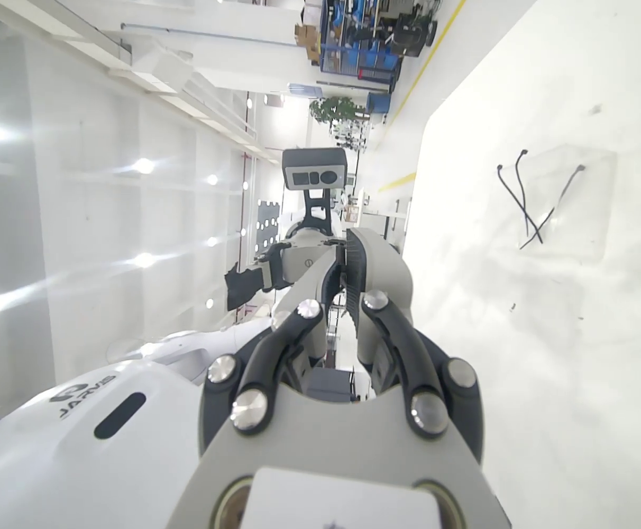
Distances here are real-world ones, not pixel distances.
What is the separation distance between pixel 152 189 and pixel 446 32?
5.286 metres

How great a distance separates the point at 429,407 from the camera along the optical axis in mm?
58

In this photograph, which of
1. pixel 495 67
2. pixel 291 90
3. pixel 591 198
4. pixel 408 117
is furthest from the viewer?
pixel 291 90

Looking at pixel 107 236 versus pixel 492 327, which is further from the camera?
pixel 107 236

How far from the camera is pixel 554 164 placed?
214 mm

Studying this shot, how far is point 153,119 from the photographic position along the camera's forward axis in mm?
4501

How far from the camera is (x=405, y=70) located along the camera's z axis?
3.559 meters

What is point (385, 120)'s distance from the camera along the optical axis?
464.6cm

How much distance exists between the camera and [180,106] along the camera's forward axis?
4.677m

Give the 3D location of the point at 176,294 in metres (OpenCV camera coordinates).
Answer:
(-3.150, 0.617, 5.625)

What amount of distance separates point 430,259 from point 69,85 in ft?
18.117

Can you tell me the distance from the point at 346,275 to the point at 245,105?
7900mm

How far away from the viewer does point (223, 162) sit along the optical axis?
20.403 feet

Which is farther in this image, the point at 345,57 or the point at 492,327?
the point at 345,57

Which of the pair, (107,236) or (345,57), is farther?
(107,236)

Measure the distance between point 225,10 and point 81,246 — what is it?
4667 millimetres

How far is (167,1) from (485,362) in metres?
6.490

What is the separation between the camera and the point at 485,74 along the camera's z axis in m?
0.354

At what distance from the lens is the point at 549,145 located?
221 mm

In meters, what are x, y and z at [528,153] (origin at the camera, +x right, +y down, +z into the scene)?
(0.251, -0.134, 0.249)

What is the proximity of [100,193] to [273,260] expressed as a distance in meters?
5.270

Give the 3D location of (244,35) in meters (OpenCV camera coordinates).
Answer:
(-1.381, -4.199, 4.077)

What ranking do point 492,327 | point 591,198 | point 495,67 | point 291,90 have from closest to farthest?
point 591,198 < point 492,327 < point 495,67 < point 291,90
